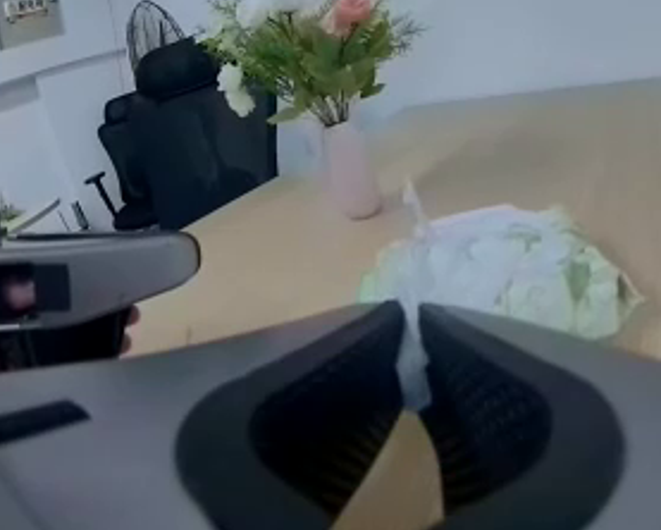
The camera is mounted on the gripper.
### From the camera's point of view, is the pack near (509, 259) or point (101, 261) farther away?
The pack near (509, 259).

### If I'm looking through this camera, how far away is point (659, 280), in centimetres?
20.2 centimetres.

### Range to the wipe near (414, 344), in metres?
0.115 metres.

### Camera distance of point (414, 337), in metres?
0.115 metres.

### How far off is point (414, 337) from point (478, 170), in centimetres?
41.7 centimetres.

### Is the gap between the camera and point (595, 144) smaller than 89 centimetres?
Yes.

